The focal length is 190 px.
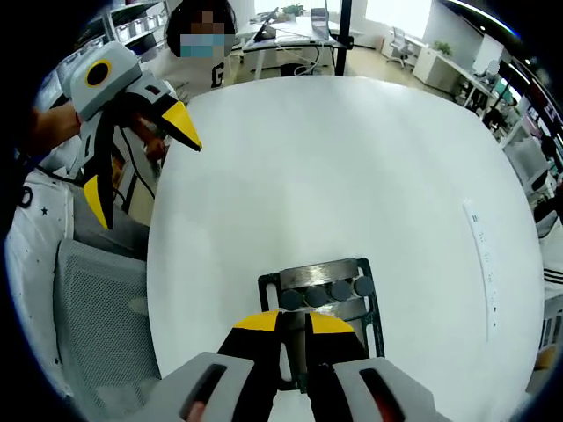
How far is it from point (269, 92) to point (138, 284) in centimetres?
48.4

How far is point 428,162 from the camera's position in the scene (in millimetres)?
284

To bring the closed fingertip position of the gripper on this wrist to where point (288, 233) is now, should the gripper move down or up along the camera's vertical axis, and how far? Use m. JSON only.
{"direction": "up", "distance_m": 0.048}

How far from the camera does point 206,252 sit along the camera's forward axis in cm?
23.3

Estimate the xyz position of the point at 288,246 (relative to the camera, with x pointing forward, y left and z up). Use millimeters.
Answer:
(233, 2, -30)

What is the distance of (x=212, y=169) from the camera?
285 mm

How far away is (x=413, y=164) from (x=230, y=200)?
32.4cm

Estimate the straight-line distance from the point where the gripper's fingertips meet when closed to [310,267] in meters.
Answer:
0.06

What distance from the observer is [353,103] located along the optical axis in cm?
35.0

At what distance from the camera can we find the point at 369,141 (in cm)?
29.9

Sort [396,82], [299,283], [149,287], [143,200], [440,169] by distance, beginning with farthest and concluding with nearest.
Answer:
[396,82]
[143,200]
[440,169]
[149,287]
[299,283]

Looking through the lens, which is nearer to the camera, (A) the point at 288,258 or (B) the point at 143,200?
(A) the point at 288,258

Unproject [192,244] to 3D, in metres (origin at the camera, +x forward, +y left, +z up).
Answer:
(0.237, 0.138, -0.031)

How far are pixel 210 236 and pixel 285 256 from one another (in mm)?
107

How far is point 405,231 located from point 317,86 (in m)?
0.40

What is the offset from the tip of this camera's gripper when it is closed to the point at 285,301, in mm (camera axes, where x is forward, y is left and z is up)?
(27, 8, -7)

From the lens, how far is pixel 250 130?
0.32 meters

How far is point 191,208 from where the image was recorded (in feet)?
0.85

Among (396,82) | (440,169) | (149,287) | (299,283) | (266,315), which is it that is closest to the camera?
(266,315)

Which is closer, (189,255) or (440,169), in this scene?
(189,255)

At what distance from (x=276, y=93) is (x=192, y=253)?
1.286 feet

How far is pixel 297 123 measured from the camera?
0.32 metres

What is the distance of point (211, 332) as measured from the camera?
19.3cm

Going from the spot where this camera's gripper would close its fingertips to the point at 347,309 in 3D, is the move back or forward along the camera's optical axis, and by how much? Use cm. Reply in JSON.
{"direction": "forward", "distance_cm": 3.7}

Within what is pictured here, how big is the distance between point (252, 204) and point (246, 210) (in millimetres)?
12

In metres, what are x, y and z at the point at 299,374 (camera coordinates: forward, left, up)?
(0.154, -0.010, -0.167)

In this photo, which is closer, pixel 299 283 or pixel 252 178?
pixel 299 283
